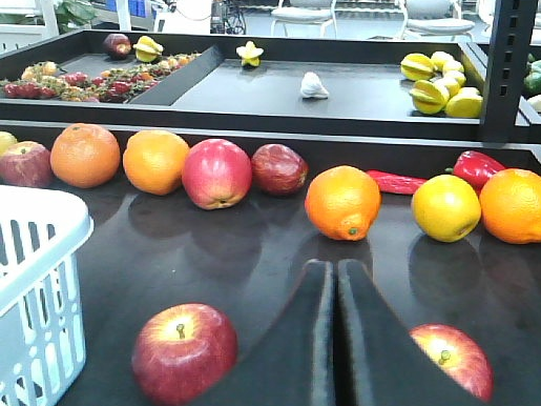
> Which way should the gripper drift, right or left, to bump into the dark apple?
Left.
> After spinning the image half a turn, is the dark apple on the right-hand side?
Yes.
